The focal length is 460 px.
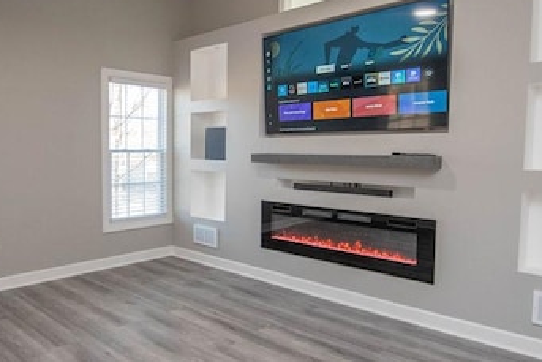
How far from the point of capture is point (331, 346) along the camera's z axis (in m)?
3.26

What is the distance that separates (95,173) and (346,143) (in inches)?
100

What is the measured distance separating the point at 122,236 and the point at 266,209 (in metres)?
1.67

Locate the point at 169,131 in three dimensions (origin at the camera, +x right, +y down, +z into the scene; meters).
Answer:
(-1.23, -0.59, 5.36)

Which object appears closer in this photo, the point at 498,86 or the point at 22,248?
the point at 498,86

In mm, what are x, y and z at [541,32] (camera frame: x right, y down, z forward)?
(1668, -956, 3296)

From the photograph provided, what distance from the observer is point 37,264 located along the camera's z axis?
4.18m

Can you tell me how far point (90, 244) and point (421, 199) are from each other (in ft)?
10.4

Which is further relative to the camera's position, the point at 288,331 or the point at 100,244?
the point at 100,244

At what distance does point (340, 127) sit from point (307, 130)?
325mm

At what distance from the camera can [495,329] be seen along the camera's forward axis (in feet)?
11.4

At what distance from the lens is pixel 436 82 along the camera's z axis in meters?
3.55

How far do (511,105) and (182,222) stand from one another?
3.44m

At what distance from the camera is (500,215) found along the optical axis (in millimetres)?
3415

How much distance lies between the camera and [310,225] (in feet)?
14.2

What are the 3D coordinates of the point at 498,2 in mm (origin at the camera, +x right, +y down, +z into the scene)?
(1438, -1175, 3315)

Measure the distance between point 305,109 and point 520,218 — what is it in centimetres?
178

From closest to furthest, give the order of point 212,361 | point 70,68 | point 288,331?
point 212,361 < point 288,331 < point 70,68

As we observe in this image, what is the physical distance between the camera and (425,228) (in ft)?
12.1

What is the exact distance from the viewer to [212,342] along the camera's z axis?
3.18 metres

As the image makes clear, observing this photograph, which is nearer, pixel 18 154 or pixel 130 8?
pixel 18 154

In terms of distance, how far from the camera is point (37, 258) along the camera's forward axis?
4.17 meters

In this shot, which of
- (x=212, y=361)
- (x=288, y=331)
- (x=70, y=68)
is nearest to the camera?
(x=212, y=361)
